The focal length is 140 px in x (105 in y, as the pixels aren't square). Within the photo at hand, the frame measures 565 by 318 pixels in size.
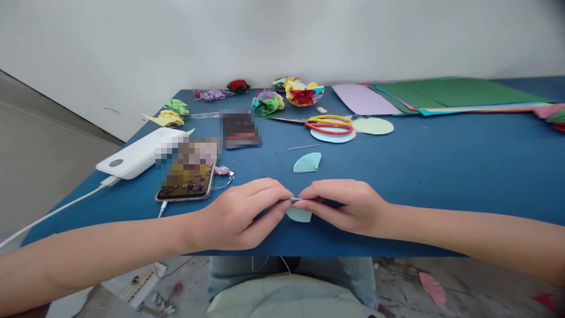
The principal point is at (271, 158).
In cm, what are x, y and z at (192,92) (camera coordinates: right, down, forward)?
(-28.6, -31.7, 50.4)

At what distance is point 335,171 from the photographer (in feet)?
0.791

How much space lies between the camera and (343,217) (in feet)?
0.466

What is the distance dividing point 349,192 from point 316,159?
0.119 metres

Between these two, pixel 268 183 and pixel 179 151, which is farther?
pixel 179 151

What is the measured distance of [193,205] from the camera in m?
0.205

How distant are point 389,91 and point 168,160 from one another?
63.4cm

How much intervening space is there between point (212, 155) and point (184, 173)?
63mm

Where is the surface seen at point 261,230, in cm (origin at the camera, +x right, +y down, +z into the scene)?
(-0.9, 8.8, 13.1)

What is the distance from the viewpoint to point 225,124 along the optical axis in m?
0.345

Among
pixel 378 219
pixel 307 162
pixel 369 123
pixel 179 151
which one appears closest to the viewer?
pixel 378 219

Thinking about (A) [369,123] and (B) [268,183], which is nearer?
(B) [268,183]

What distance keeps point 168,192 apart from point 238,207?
0.154 meters

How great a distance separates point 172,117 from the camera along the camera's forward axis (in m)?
0.327

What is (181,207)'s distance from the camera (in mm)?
204

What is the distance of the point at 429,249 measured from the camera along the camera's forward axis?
147mm

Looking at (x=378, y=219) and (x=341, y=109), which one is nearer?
(x=378, y=219)

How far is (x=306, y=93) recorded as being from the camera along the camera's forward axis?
0.337m

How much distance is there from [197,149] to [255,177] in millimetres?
147

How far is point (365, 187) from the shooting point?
140mm

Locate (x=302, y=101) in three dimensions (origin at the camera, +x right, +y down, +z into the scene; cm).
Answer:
(7.9, -19.4, 35.4)

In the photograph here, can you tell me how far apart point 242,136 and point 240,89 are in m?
0.283

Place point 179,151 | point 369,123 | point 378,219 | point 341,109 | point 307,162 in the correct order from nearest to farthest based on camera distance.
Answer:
point 378,219 → point 307,162 → point 179,151 → point 369,123 → point 341,109
